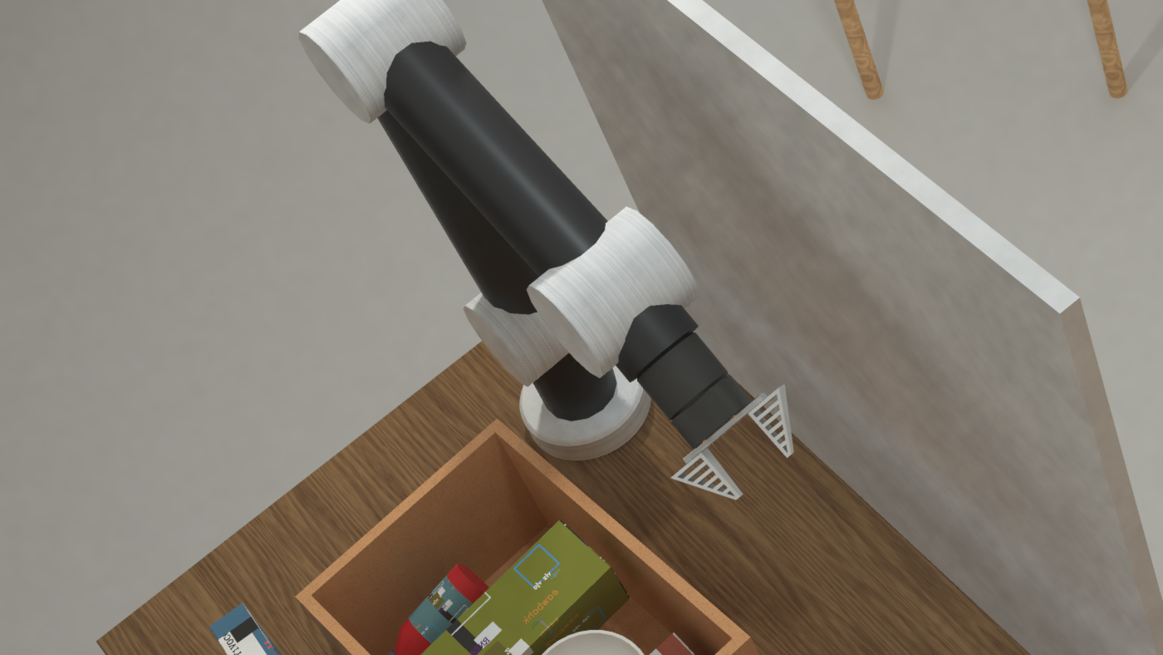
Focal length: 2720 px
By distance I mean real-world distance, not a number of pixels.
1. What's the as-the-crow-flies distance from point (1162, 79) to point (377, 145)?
128 centimetres
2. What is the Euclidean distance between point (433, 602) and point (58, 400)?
191 centimetres
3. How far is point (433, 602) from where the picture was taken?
261 centimetres
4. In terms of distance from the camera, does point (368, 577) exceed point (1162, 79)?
no
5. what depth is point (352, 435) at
415 centimetres
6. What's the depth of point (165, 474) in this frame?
422 centimetres
